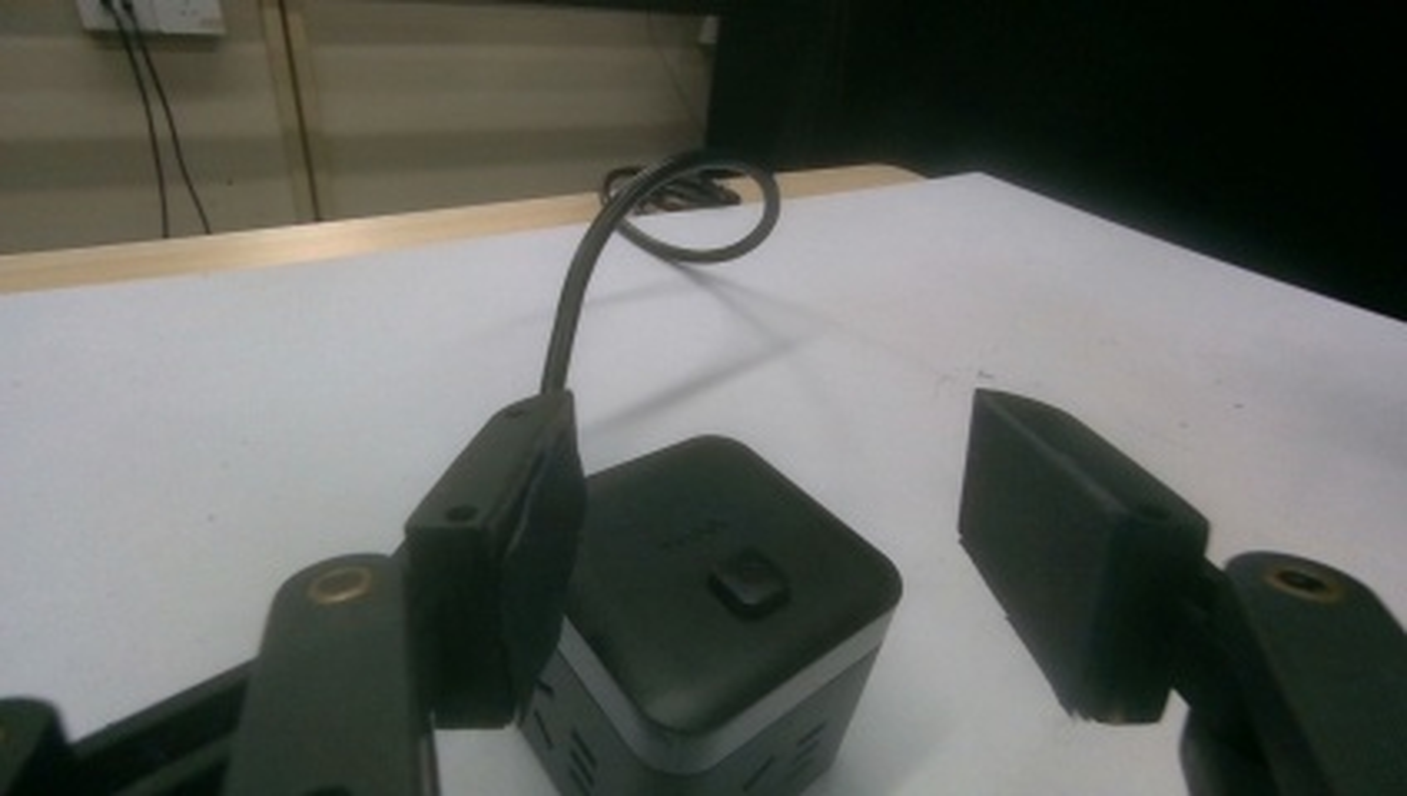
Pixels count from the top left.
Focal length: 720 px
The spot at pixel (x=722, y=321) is 0 millimeters above the table.
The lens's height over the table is 157 millimeters.
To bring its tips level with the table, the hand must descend 90 millimeters.
